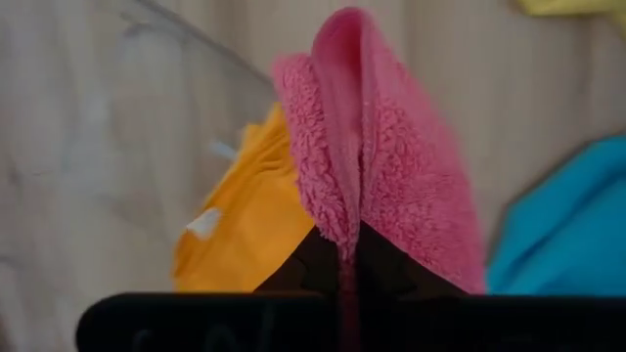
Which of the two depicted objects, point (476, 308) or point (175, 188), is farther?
point (175, 188)

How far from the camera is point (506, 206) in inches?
10.28

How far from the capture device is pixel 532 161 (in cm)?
25.4

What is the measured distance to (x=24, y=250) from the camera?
0.261 metres

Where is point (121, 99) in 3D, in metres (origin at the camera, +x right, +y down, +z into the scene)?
(-0.148, -0.061, 0.239)

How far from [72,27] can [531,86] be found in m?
0.347

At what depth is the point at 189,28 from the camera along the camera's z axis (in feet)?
0.755

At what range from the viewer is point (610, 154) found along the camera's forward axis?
0.246m

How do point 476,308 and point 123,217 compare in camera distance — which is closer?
point 476,308

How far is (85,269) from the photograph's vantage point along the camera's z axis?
26.5 centimetres

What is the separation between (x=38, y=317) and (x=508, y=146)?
422 mm

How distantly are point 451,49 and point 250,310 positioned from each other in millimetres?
255

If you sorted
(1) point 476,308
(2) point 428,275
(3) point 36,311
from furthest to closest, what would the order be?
(3) point 36,311
(2) point 428,275
(1) point 476,308

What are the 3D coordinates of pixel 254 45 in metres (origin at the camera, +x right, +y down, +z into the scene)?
(-0.045, -0.099, 0.233)

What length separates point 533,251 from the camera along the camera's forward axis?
25.3cm

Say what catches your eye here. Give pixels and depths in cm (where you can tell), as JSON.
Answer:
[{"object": "folded orange towel", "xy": [245, 225]}, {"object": "clear tub", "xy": [148, 98]}, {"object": "pink towel", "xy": [344, 230], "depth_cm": 8.9}]

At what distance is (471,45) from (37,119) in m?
0.336

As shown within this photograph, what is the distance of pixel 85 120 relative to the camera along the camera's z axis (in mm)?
242
